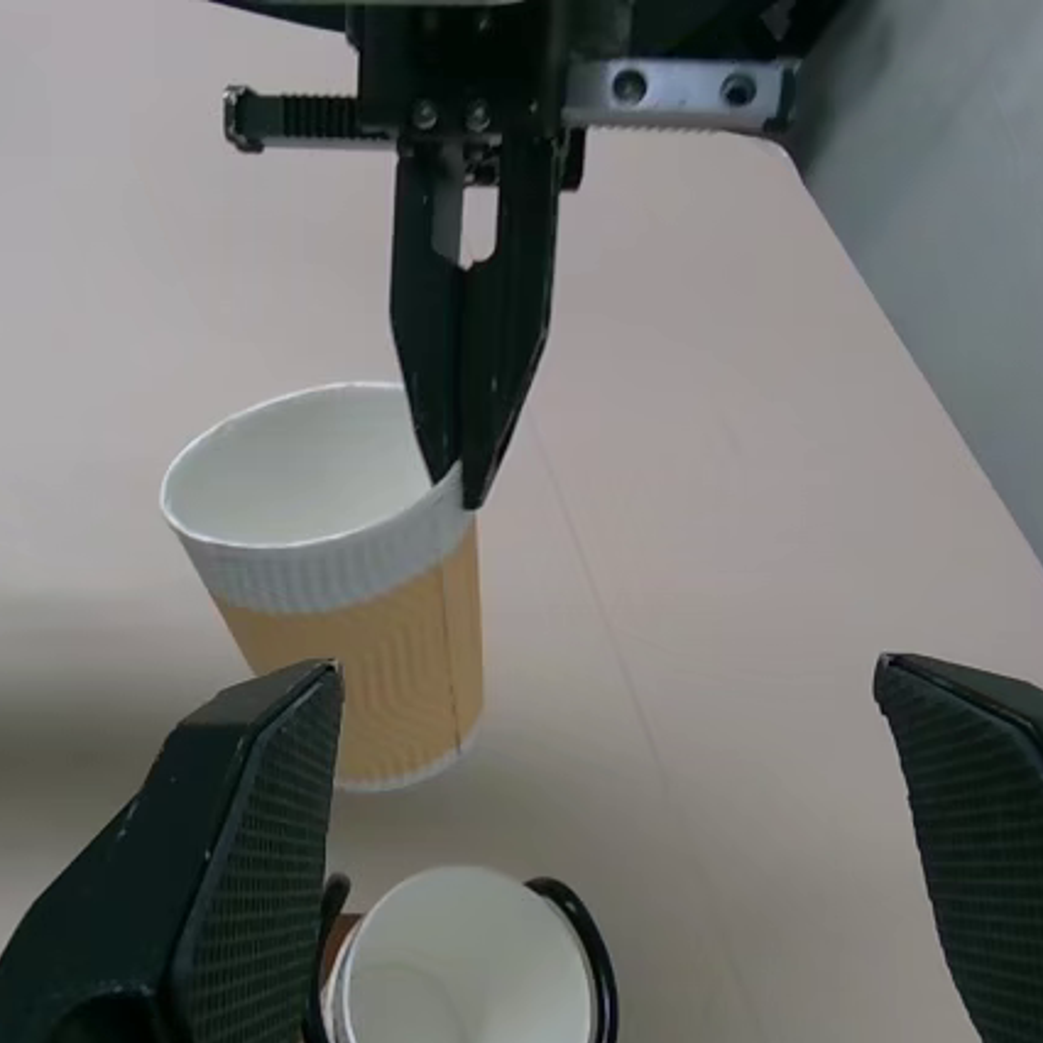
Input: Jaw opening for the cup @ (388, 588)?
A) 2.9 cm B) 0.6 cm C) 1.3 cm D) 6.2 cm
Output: D)
